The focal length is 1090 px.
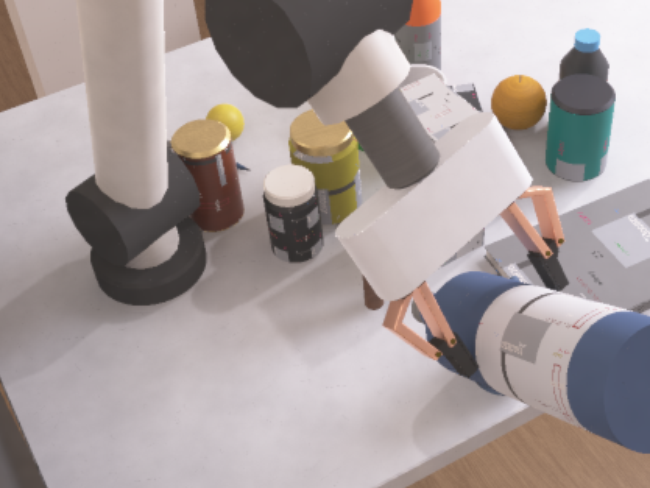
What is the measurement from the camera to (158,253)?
1.20 meters

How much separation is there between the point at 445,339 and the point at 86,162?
0.73 m

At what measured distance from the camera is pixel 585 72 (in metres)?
1.27

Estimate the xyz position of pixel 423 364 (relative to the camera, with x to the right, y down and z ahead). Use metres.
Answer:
(0.102, 0.124, 1.124)

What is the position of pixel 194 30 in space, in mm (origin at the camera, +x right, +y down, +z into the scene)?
(-340, -557, 2879)

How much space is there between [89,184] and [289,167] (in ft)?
0.70

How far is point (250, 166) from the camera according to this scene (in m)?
1.36

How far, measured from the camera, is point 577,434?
7.011 ft

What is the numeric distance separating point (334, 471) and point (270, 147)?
1.600ft

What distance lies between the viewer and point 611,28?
150.5 cm

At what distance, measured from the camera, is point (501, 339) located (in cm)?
79.3

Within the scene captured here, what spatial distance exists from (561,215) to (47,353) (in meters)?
0.59

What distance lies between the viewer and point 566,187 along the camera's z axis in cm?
128.9

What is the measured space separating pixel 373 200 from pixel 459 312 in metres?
0.13

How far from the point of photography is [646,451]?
0.70 meters

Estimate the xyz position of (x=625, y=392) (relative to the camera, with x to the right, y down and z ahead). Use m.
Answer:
(0.193, 0.095, 0.690)

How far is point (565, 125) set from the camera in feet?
4.07

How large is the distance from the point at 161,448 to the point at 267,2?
1.795 feet
